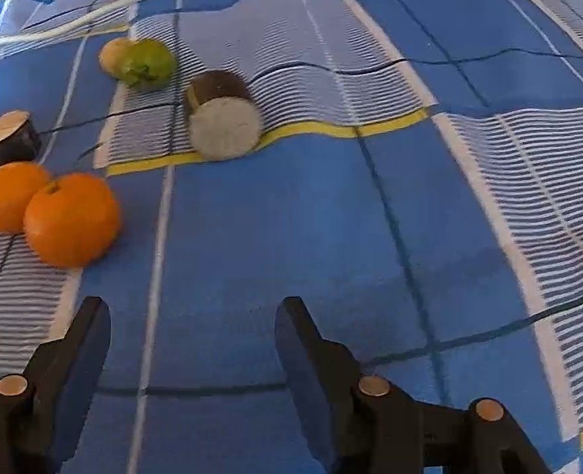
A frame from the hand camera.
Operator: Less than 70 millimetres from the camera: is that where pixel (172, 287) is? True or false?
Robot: False
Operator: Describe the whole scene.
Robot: A blue cloth with white-striped areas and a yellow line covers the surface. Round orange objects, a green one and some dark and pale items sit toward the left and top. Two dark gripper fingers reach in from the bottom.
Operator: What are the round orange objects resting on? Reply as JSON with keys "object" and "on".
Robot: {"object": "round orange objects", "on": "blue patterned cloth"}
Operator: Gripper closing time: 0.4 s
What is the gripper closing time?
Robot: The gripper closing time is 0.4 s.
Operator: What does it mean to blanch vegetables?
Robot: Boil briefly, then cool in ice water.
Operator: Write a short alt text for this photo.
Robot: Gripper fingers above a blue cloth with striped and plain areas, with several small colorful objects toward the upper left.
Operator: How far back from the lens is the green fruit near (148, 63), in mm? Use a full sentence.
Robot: The distance from the camera to the green fruit near (148, 63) is 203 millimetres.
